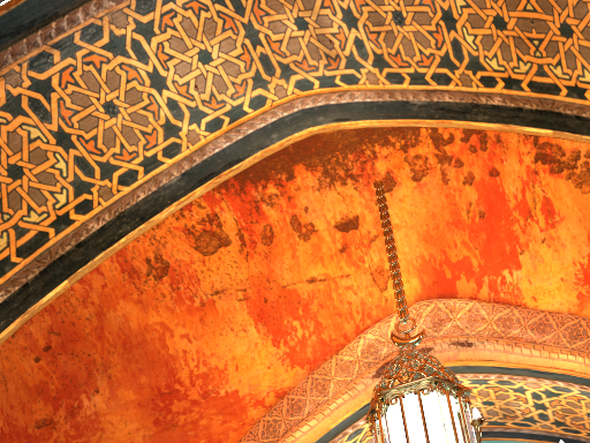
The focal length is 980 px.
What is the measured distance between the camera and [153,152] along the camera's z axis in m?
4.08

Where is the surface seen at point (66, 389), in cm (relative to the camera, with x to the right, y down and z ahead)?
(-131, 101, 631)

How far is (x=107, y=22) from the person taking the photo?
144 inches

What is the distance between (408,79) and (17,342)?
341 cm

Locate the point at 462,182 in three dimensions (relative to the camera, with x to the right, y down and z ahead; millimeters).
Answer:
(978, -232, 5757)

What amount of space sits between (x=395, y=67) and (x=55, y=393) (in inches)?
135

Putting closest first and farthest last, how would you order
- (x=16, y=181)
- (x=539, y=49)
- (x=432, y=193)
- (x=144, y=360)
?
(x=539, y=49)
(x=16, y=181)
(x=432, y=193)
(x=144, y=360)

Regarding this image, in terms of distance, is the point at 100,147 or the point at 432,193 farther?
the point at 432,193

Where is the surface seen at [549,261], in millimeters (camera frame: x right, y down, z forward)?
(1507, 232, 5714)

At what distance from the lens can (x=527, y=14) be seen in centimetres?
340

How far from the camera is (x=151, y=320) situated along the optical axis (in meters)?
6.20

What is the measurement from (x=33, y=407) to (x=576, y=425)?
3.32 metres

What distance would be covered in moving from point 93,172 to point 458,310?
2534 mm

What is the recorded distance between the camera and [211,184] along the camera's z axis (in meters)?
4.30

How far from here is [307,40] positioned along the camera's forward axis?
3.91 metres

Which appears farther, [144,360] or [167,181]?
[144,360]

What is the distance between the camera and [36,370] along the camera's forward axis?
6352mm

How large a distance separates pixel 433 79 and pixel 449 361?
238 centimetres

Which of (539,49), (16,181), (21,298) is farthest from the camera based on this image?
(21,298)

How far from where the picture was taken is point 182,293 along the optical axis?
20.2 feet

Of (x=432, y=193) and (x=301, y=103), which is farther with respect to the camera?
(x=432, y=193)

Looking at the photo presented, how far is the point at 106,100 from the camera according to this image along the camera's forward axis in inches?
151

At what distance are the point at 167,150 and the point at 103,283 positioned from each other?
2.26m
